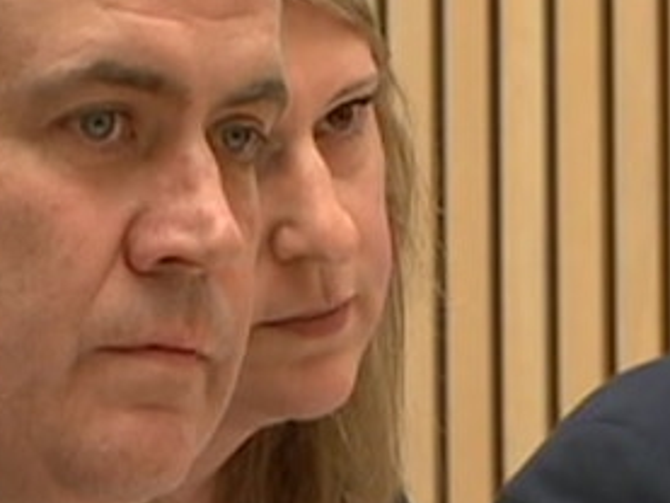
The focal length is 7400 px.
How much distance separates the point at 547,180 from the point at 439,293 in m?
0.30

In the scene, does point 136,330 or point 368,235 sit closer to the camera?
point 136,330

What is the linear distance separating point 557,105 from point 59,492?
7089 millimetres

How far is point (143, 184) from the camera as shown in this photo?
4092mm

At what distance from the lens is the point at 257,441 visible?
6.06 metres

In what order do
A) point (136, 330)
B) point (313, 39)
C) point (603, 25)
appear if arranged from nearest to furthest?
point (136, 330), point (313, 39), point (603, 25)

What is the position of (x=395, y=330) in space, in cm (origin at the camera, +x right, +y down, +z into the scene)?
(5, 7, 630)

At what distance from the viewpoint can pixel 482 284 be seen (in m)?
11.3

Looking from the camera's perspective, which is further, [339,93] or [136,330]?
[339,93]

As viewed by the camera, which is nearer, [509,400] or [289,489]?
[289,489]

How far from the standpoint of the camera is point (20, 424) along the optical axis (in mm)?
4101

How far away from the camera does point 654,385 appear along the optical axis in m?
7.05

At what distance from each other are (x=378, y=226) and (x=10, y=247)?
1.84m

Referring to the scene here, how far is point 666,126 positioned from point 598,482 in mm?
4401

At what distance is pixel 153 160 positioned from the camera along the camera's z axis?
4108mm

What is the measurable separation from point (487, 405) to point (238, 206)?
7120 mm

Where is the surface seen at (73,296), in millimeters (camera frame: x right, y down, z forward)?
(-143, 24, 4054)

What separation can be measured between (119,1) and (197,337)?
0.64ft

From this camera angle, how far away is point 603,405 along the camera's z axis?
703cm

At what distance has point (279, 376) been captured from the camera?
225 inches

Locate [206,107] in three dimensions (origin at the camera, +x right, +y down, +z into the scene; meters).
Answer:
(-0.07, -0.08, 4.16)

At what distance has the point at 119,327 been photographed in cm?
408

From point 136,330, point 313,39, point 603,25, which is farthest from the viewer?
point 603,25
